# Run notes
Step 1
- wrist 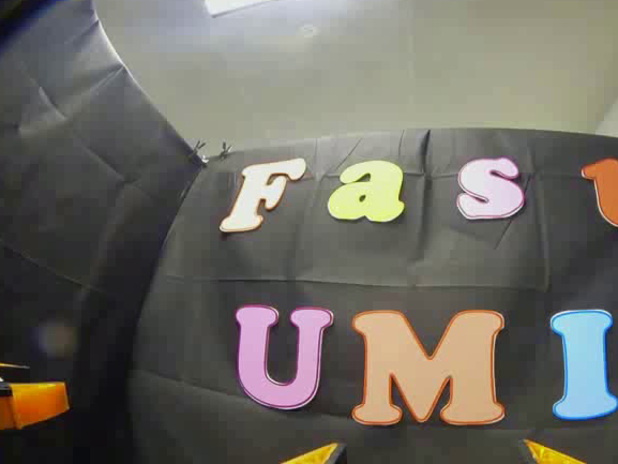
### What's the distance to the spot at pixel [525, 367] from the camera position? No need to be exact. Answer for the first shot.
~609mm

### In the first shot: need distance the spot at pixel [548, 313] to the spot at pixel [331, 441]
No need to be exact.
~631mm

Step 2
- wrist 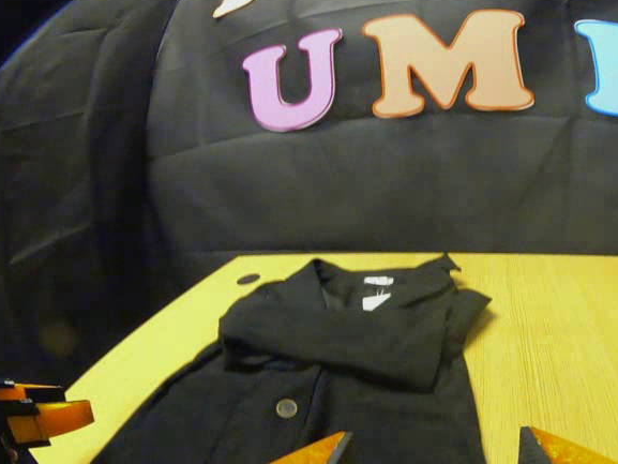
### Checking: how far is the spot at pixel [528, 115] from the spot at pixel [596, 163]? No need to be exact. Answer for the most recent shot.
~191mm

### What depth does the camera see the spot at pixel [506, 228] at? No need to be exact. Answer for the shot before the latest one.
~830mm

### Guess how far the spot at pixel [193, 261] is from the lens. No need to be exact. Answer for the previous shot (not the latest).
~1207mm

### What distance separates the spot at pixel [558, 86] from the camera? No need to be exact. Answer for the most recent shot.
~574mm

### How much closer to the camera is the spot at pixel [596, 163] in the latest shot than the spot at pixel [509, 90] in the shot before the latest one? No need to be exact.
1436mm

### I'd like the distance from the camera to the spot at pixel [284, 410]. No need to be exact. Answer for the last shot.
~330mm

